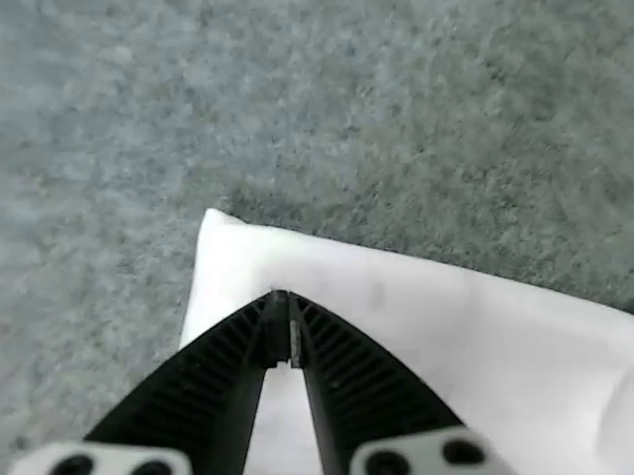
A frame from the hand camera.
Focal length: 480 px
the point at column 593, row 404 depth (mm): 143
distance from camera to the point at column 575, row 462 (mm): 148
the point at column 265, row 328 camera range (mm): 116
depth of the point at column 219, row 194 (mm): 129
